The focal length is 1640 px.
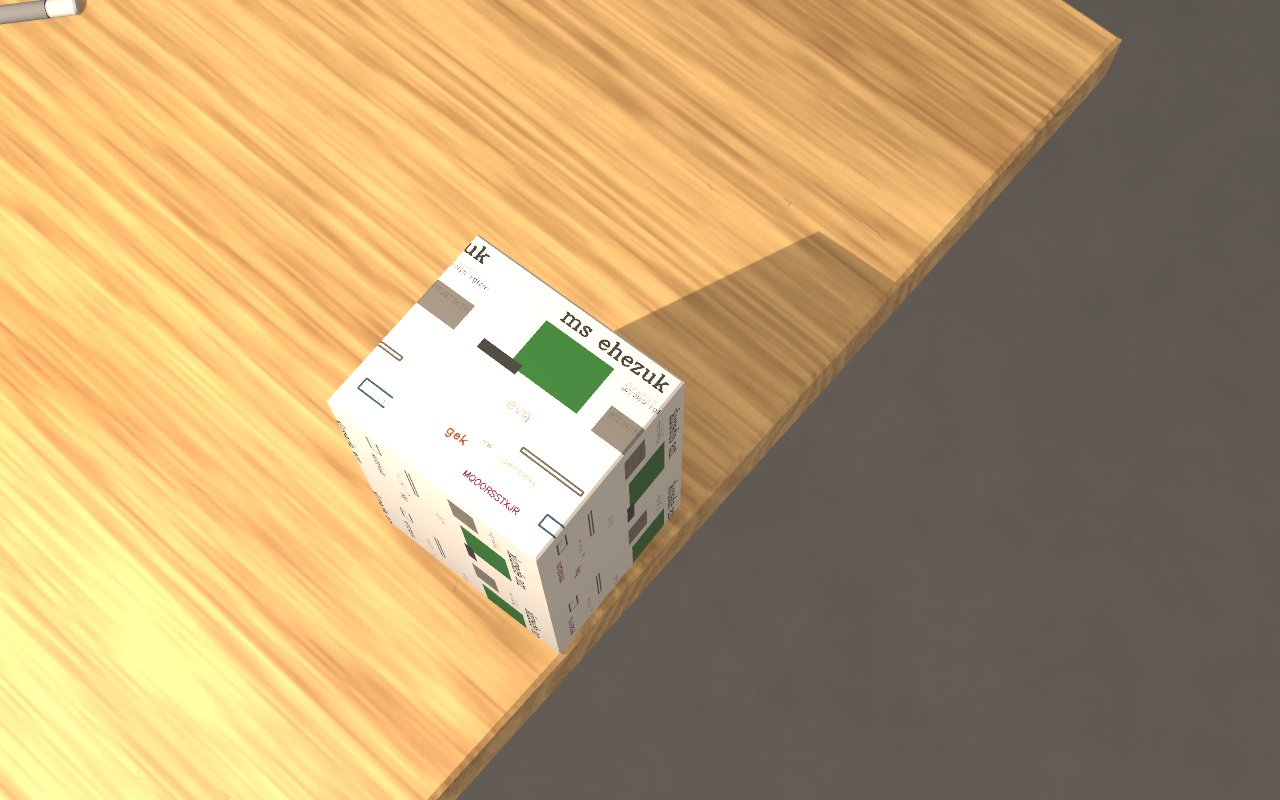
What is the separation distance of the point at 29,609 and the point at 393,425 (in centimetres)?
18.4

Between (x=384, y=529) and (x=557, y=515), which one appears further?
(x=384, y=529)

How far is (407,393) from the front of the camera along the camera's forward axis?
0.465m

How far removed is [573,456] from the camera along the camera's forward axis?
0.457m

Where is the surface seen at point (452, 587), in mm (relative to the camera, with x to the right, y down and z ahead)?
(-64, 64, 563)

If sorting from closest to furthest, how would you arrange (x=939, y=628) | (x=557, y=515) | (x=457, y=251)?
(x=557, y=515) < (x=457, y=251) < (x=939, y=628)

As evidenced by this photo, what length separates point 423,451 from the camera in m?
0.458

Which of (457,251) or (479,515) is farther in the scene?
(457,251)

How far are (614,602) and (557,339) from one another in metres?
0.128

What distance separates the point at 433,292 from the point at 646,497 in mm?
97

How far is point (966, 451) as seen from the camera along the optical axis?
1.361 metres

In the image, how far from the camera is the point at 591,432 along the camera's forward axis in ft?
1.509

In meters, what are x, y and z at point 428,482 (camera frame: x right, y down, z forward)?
(-0.059, 0.023, 0.460)

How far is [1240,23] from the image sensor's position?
1510 mm

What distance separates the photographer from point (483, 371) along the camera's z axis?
1.532 feet

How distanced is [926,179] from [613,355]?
20.3cm

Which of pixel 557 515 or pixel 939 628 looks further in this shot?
pixel 939 628

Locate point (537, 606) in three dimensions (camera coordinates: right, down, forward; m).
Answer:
(-0.032, 0.064, 0.506)

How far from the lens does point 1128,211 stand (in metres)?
1.440

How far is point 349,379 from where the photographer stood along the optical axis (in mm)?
467

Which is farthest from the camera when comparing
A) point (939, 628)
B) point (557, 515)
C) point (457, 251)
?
point (939, 628)

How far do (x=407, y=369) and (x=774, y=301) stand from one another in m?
0.179

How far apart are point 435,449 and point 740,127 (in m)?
0.228
